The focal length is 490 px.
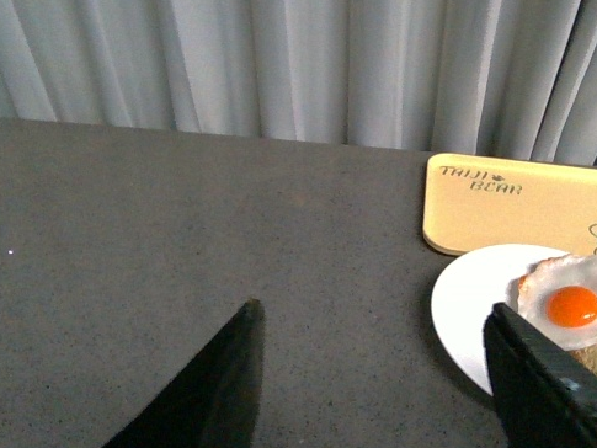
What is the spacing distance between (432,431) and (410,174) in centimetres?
40.2

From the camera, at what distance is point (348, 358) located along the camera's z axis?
397 millimetres

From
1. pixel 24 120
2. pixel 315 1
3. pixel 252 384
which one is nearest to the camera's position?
pixel 252 384

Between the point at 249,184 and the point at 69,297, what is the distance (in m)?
0.266

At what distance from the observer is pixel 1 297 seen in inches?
18.49

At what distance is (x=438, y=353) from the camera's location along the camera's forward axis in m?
0.399

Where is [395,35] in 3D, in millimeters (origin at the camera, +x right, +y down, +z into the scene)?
(128, -248, 632)

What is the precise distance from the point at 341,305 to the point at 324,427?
12.7 centimetres

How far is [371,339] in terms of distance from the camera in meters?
0.415

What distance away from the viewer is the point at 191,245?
535 mm

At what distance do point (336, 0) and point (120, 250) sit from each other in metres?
0.410

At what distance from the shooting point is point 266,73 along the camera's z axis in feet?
2.237

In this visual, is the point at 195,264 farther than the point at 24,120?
No

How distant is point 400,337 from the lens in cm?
41.4

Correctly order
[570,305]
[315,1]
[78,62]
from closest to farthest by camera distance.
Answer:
[570,305], [315,1], [78,62]

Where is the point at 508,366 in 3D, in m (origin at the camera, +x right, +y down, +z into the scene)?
(0.038, 0.025, 0.086)

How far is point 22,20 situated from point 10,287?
1.458ft

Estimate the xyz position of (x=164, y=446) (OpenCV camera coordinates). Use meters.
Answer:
(-0.017, 0.029, 0.065)

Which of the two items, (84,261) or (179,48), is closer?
(84,261)

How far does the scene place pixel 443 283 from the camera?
0.431 meters

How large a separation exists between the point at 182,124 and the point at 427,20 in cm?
39.1

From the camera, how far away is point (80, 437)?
345mm

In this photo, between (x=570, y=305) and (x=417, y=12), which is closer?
(x=570, y=305)
